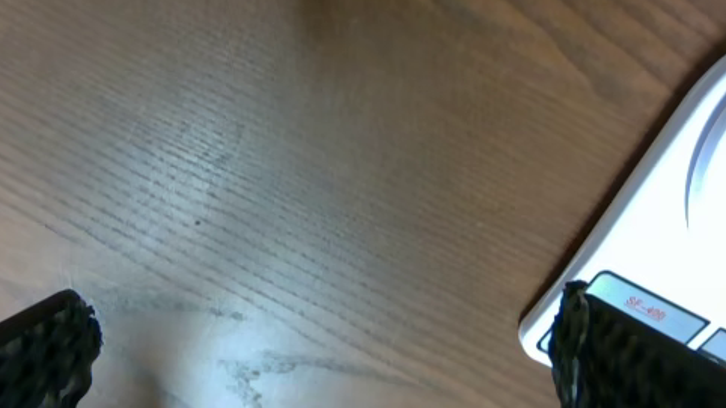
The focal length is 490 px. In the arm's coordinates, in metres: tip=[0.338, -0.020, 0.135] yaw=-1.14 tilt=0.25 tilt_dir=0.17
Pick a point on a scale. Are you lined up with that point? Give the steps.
Scale: pixel (669, 262)
Going straight down, the gripper lands at: (304, 155)
Offset right in the image ≈ 0.172 m
Offset up in the image ≈ -0.047 m
Image right, in the arm's axes = (cos(yaw), sin(yaw)) = (cos(-1.14), sin(-1.14)) = (0.418, -0.909)
Image up, in the arm's axes = (-sin(yaw), cos(yaw)) = (0.909, 0.418)
Move = offset right * image right + offset up * image up = 0.172 * (0.418, -0.909) + (-0.047) * (0.909, 0.418) = (0.029, -0.176) m
Goal = tip + move = (0.338, -0.020) + (0.029, -0.176) = (0.367, -0.196) m
Length of the move = sqrt(0.029^2 + (-0.176)^2) = 0.178 m
Lined up (within 0.02 m)? 0.178 >= 0.02, so no
